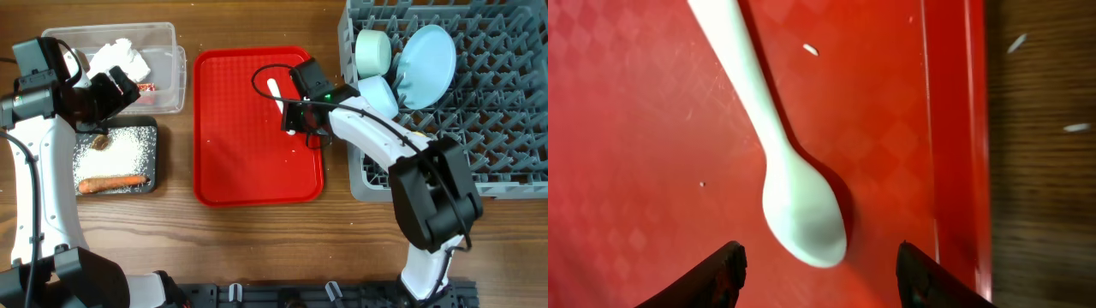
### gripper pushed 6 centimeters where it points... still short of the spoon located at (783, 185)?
nope

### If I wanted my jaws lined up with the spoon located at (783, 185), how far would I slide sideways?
1.5 centimeters left

